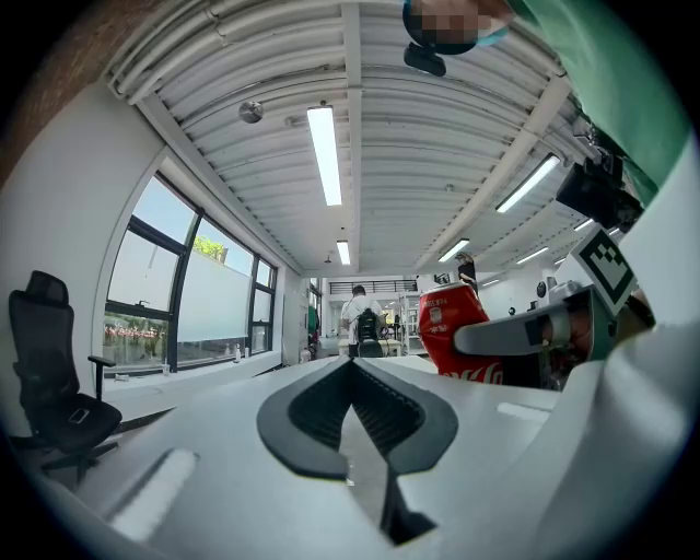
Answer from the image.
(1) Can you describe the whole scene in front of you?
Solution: You are looking across a white surface in a bright, open workspace with a white ribbed ceiling, strip lights and large dark-framed windows on the left. Your dark gripper fingers are at the bottom centre, and to the right another gripper is up against a dented red can. A black office chair stands on the left, and a person in a light top is in the background with their back to you.
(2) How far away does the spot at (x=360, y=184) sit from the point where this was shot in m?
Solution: In camera coordinates, the spot at (x=360, y=184) has a depth of 1.9 m.
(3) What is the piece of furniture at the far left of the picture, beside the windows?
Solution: It is a black office chair with a headrest and armrests.
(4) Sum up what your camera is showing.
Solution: It is a wide fisheye view of a bright indoor workspace, with dark gripper fingers in the foreground, a red can beside another gripper on the right, and windows along the left.
